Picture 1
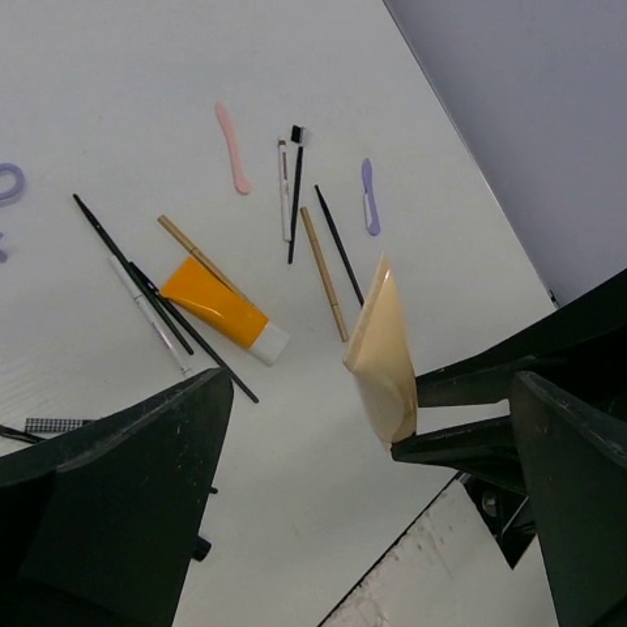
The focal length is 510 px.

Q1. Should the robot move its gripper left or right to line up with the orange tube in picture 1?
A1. Left.

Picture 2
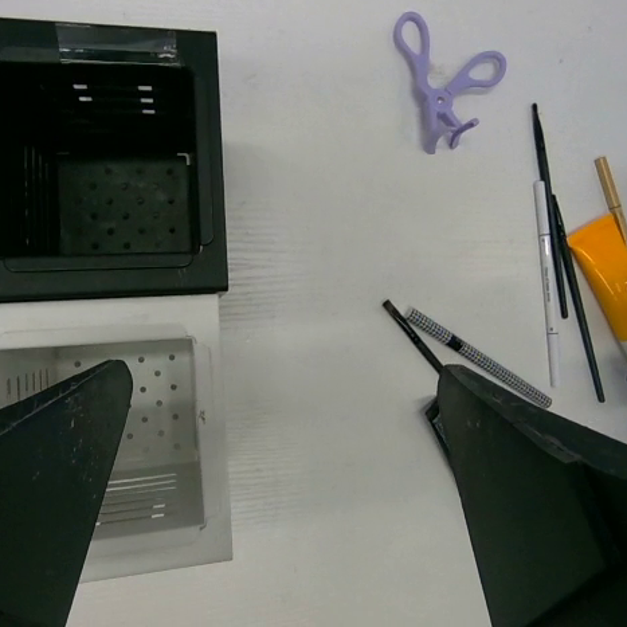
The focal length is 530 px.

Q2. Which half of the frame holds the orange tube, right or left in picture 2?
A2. Right.

